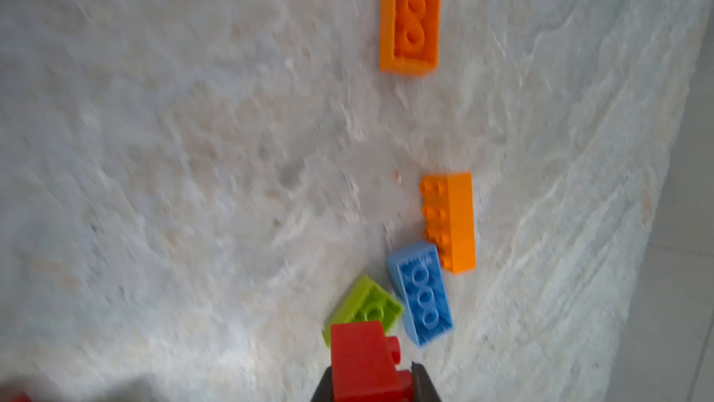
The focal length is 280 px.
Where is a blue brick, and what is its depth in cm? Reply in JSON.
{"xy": [423, 297], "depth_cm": 19.9}
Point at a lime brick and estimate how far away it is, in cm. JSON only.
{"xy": [367, 305], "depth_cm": 18.2}
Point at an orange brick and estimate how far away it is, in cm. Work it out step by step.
Position in the image: (450, 221)
Opposite edges: (445, 173), (450, 272)
Span in pixels = sqrt((450 - 445)^2 + (272 - 173)^2) = 99 px
Physical span: about 6.3 cm
Distance = focal length * physical span / span in pixels = 280 * 6.3 / 99 = 17.8 cm
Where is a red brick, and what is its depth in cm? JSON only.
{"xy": [367, 386], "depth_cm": 7.6}
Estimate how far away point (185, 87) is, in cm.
15.3
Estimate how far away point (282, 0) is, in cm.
16.3
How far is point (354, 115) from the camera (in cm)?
18.6
